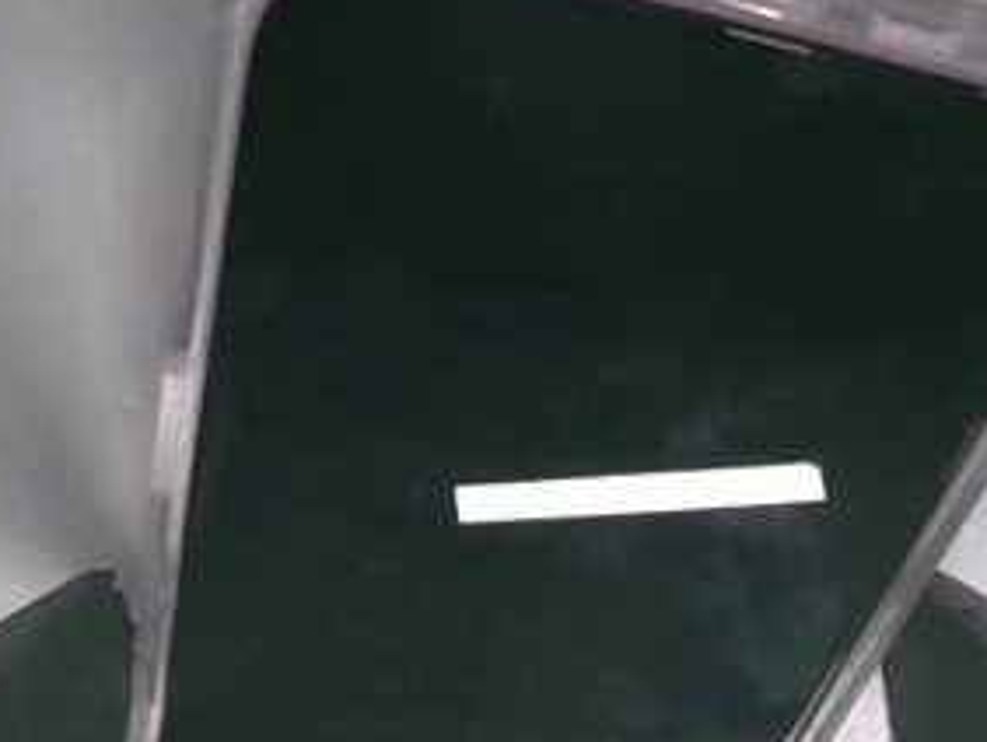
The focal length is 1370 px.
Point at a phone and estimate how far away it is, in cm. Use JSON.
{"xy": [649, 271], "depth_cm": 11.2}
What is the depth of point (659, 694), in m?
0.145
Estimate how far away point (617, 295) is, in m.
0.113
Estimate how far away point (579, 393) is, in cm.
12.0
